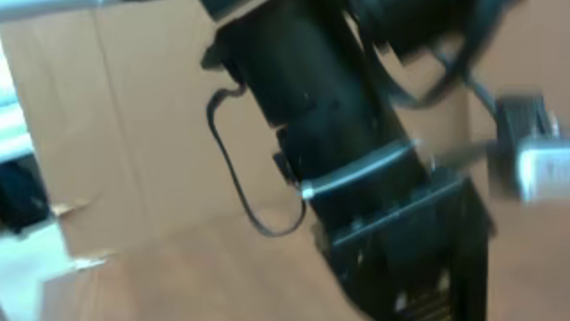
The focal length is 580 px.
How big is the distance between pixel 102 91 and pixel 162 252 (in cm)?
28.4

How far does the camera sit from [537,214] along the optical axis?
2.759ft

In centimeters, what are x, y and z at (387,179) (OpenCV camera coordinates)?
(4.3, 0.8, 25.5)

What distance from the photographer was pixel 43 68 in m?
0.852

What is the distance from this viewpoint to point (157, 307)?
2.605ft

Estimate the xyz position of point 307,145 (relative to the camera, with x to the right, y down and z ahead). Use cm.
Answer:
(0.9, -0.7, 26.1)

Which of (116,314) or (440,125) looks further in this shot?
(440,125)

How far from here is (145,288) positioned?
85.1 centimetres

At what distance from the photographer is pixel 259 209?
3.407 ft

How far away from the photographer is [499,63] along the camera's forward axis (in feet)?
3.155

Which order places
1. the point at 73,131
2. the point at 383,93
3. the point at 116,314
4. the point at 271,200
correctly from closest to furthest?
the point at 383,93 < the point at 116,314 < the point at 73,131 < the point at 271,200

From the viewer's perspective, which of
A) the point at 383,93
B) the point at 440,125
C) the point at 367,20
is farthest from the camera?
the point at 440,125

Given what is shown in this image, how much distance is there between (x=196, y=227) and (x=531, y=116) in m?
0.810

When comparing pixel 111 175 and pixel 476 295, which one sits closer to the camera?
pixel 476 295

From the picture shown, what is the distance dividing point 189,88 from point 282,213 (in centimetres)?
26.7

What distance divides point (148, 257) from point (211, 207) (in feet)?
0.496

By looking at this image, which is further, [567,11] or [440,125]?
[440,125]

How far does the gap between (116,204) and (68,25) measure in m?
0.306

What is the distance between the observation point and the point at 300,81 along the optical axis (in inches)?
10.05

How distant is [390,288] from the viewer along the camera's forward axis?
0.258m

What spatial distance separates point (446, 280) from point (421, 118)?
2.985 feet

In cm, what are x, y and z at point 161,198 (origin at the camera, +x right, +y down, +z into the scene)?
(-21.9, 6.7, 99.8)

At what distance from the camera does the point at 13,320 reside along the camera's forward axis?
2.758 ft
